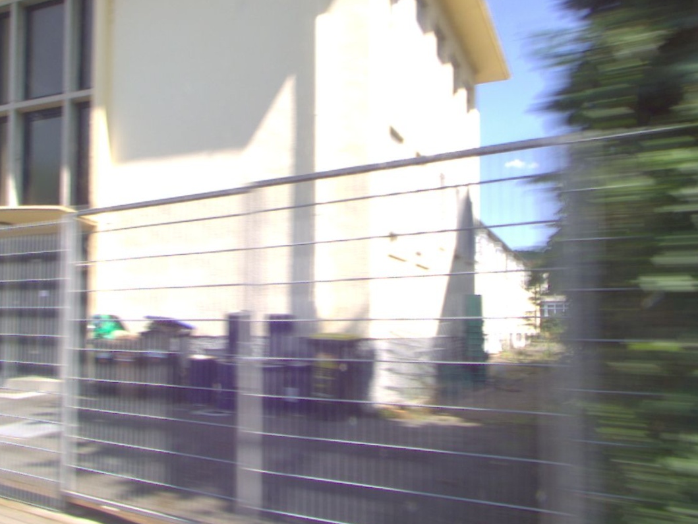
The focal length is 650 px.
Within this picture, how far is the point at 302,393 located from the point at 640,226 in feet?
19.1

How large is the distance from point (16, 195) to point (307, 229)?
5.76 metres

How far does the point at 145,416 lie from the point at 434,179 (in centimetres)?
648

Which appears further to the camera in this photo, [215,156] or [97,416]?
[215,156]

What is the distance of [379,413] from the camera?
841 cm

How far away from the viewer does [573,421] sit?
8366mm

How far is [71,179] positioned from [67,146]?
0.54 meters

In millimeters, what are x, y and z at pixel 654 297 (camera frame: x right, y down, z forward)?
(1234, 143, 2736)

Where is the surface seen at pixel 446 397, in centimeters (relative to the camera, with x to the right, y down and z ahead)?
(151, 205, 1023)

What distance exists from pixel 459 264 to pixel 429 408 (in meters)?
5.19

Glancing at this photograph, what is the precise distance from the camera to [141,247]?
9.96m

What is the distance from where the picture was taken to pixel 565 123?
3.90 metres

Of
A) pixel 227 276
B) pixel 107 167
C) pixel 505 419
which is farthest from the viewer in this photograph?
pixel 107 167

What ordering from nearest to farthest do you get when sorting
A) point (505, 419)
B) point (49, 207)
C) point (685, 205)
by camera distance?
1. point (685, 205)
2. point (505, 419)
3. point (49, 207)

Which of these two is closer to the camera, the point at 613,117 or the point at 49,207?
the point at 613,117

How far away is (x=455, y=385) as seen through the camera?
10.8m

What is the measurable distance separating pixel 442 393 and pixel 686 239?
826 cm

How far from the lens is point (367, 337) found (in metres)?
8.56

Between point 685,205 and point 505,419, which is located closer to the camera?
point 685,205

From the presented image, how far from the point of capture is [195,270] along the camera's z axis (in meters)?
9.61

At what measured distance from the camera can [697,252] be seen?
2584mm

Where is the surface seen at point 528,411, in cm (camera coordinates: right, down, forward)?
(253, 206, 938)

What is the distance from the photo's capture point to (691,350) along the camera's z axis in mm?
2519
